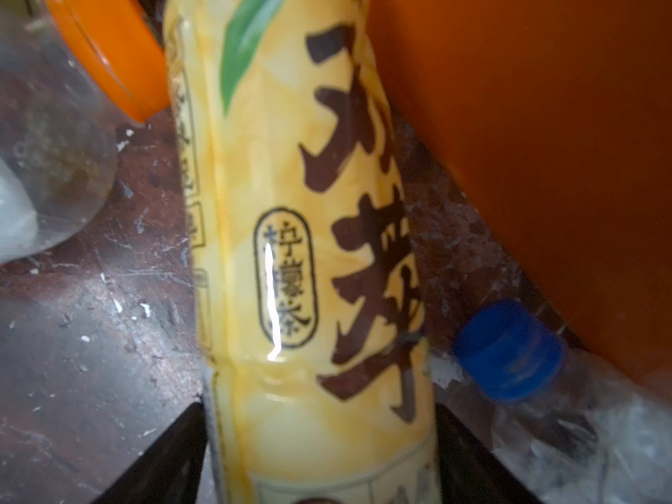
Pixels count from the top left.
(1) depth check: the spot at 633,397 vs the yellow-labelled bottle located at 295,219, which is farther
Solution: the spot at 633,397
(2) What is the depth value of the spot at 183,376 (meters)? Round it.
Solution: 0.11 m
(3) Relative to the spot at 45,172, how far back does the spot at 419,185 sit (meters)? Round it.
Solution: 0.06 m
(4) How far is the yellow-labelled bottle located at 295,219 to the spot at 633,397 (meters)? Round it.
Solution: 0.13 m
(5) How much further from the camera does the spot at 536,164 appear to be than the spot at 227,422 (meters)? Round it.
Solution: 0.03 m
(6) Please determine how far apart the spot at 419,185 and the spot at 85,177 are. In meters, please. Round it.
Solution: 0.11 m
